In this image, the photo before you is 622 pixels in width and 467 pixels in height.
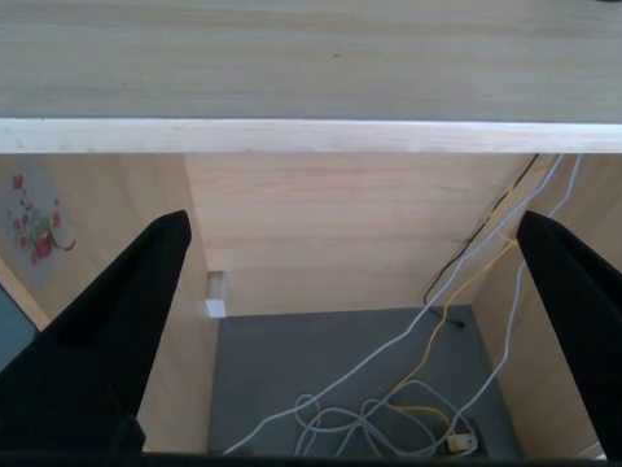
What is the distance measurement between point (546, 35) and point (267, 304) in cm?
99.0

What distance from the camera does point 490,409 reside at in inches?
42.35

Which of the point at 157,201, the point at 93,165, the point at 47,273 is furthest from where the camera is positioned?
the point at 157,201

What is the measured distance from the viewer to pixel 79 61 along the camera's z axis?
0.697 feet

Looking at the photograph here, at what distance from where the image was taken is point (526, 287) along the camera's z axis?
0.983m

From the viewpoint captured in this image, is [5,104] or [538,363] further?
[538,363]

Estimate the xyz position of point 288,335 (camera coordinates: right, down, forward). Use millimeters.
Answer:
(-61, 280, 1187)

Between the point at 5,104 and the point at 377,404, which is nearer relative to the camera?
the point at 5,104

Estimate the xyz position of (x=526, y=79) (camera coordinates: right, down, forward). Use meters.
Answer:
(0.112, -0.079, 0.221)

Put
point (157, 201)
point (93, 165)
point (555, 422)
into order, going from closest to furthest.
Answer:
1. point (93, 165)
2. point (157, 201)
3. point (555, 422)

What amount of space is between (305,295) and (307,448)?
371mm

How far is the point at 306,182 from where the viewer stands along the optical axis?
0.876 metres

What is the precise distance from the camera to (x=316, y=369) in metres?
1.129

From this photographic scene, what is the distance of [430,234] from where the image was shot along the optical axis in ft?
3.334

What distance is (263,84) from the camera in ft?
0.658

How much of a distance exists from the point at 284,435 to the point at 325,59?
986 millimetres

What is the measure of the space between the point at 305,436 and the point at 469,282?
583mm

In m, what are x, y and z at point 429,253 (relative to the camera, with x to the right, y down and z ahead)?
(0.297, 0.051, 1.069)

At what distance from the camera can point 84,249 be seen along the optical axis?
0.400 meters

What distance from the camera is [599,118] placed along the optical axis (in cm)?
19.2

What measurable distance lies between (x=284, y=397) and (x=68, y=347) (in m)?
1.072

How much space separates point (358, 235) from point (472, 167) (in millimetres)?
289
